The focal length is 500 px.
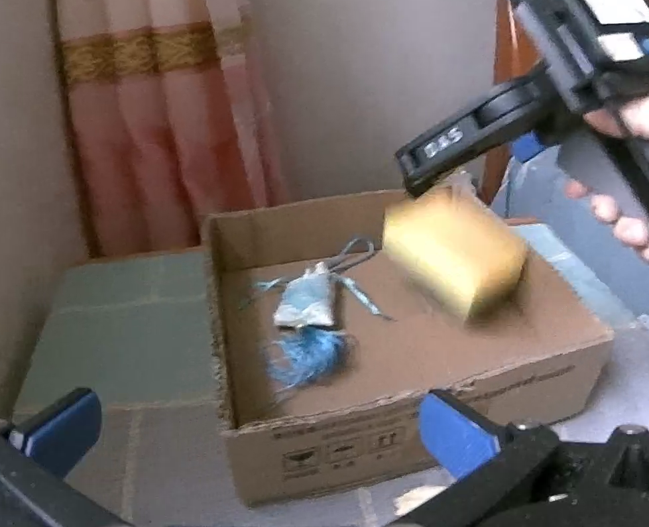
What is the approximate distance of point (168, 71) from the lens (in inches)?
25.64

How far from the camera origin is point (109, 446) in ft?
0.99

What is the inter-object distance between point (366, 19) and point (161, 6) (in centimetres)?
60.8

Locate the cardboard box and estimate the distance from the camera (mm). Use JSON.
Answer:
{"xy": [398, 414], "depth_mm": 253}

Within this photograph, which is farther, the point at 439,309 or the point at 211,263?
the point at 439,309

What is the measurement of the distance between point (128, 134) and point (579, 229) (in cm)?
84.6

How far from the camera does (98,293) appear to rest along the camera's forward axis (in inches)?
17.72

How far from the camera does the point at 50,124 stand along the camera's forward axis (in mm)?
566

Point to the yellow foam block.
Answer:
[455,252]

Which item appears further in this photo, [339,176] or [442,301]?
[339,176]

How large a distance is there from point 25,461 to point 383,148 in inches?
48.87

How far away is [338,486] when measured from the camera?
0.28m

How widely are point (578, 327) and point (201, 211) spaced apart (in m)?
0.60

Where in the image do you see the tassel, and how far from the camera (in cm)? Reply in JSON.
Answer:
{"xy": [312, 354], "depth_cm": 34.2}

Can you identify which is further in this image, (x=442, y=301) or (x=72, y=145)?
(x=72, y=145)

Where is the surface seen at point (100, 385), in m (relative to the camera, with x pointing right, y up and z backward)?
(-0.174, -0.096, -0.350)

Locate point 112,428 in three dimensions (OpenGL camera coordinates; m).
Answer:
(-0.150, -0.119, -0.316)

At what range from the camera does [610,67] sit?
0.17m

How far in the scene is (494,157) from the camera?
1.20 metres

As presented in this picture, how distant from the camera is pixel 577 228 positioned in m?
0.91
